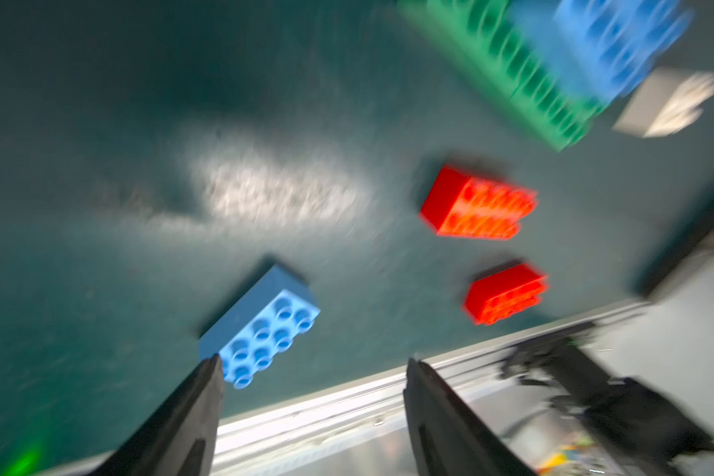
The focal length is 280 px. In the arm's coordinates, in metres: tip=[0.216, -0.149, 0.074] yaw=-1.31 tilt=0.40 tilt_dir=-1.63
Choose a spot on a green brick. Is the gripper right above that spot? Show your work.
Green brick: pixel (457, 12)
Going straight down, the gripper lands at: (269, 257)
Error right in the picture ≈ 0.072 m
Error up in the picture ≈ 0.098 m
Picture right, in the arm's axes = (cos(yaw), sin(yaw)) = (cos(-1.31), sin(-1.31)) = (0.258, -0.966)
Picture up, in the arm's axes = (-sin(yaw), cos(yaw)) = (0.966, 0.258)
Move = error right × picture right + error up × picture up = 0.072 × (0.258, -0.966) + 0.098 × (0.966, 0.258) = (0.113, -0.044) m
New position = tip + move = (0.216, -0.149) + (0.113, -0.044) = (0.329, -0.193) m
Length of the move = √(0.113² + (-0.044)²) = 0.121 m
Lined up (within 0.02 m)? 0.121 ≥ 0.02, so no
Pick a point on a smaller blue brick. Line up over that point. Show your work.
Smaller blue brick: pixel (274, 314)
Going straight down, the gripper lands at: (269, 257)
Error right in the picture ≈ -0.005 m
Error up in the picture ≈ -0.018 m
Picture right, in the arm's axes = (cos(yaw), sin(yaw)) = (cos(-1.31), sin(-1.31)) = (0.258, -0.966)
Picture up, in the arm's axes = (-sin(yaw), cos(yaw)) = (0.966, 0.258)
Move = error right × picture right + error up × picture up = -0.005 × (0.258, -0.966) + (-0.018) × (0.966, 0.258) = (-0.019, 0.000) m
New position = tip + move = (0.216, -0.149) + (-0.019, 0.000) = (0.197, -0.149) m
Length of the move = √((-0.019)² + 0.000²) = 0.019 m
Lined up to begin with (within 0.02 m)? 0.019 < 0.02, so yes
